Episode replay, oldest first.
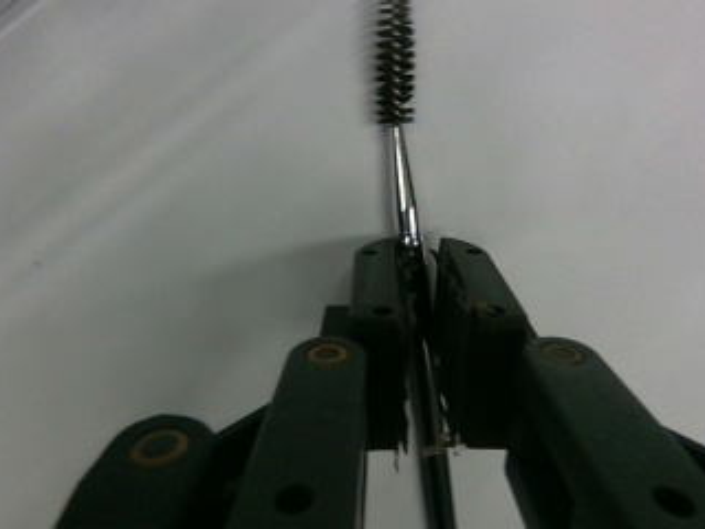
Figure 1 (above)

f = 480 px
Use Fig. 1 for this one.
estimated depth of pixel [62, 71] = 0.096 m
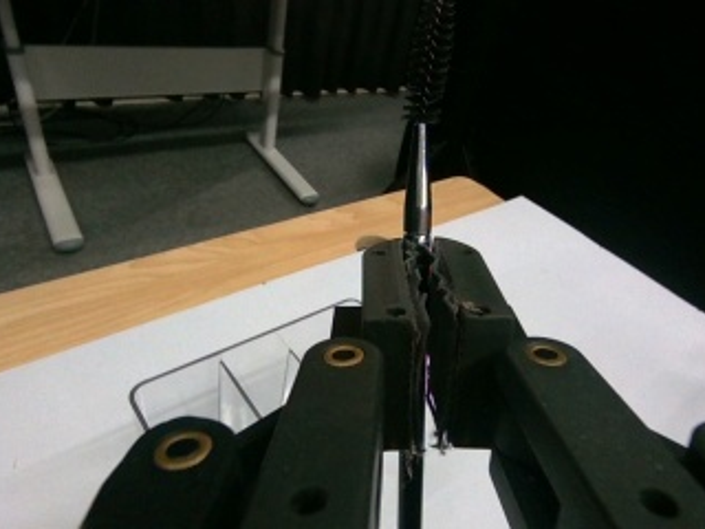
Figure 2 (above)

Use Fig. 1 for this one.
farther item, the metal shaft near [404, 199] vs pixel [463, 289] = The metal shaft near [404, 199]
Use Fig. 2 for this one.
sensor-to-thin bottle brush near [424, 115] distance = 0.120 m
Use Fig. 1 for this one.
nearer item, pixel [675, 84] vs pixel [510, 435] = Pixel [510, 435]
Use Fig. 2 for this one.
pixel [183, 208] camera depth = 1.540 m
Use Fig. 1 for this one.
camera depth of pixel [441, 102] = 0.103 m
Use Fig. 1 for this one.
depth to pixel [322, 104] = 0.101 m
